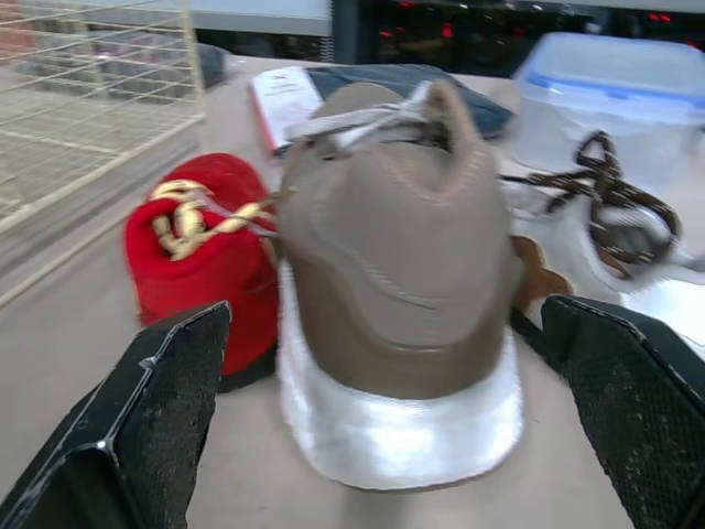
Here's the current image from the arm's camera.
- Compare the depth of point (646, 355) and point (291, 104); which is closer to the camera?
= point (646, 355)
- Depth estimate for point (164, 256), please. I need it in m. Number only.
= 0.172
- how far is point (164, 256) from point (275, 470) in real life
I need it in m. Number only.
= 0.092
- From this vantage point, how far off is point (114, 310) in m? Number only.
= 0.213
- Where along the depth axis is point (275, 470), counting from the camera in m? Number only.
= 0.151
- Find the depth of point (600, 206). I need it in m. Number only.
= 0.170
- what is distance of point (466, 130) to the camera
I need it in m. Number only.
= 0.136
- How far do you reckon point (646, 355) is from point (466, 130) in m? Number only.
= 0.090
